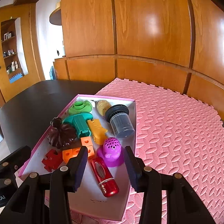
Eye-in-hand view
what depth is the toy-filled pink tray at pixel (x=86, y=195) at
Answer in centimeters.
~13.0 centimeters

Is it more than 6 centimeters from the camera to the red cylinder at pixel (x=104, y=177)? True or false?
true

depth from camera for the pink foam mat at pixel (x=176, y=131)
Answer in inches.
~10.1 inches

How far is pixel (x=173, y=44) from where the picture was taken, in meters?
~0.351 meters

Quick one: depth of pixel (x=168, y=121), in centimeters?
~28.7 centimeters

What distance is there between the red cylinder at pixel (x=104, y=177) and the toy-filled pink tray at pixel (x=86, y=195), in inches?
~1.9 inches

